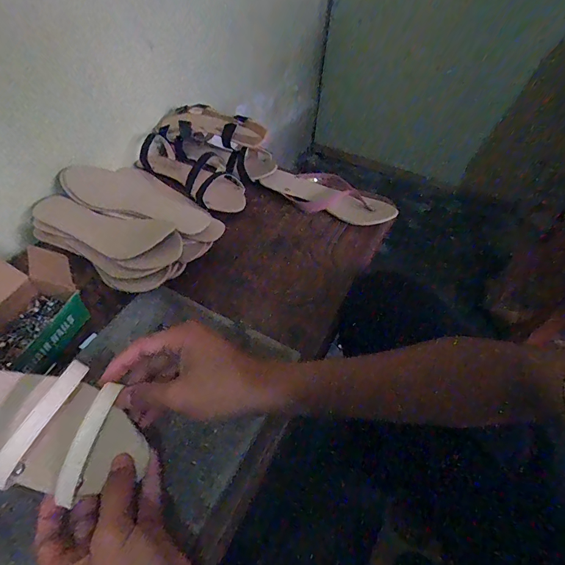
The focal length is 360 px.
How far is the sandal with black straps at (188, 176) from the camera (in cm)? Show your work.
Opposite edges: (140, 148), (245, 207)
True span ≈ 20.0 cm
Span in pixels = √((245 − 140)² + (207 − 148)²) = 120 px
Depth = focal length × true span / span in pixels = 360 × 20.0 / 120 = 60.0 cm
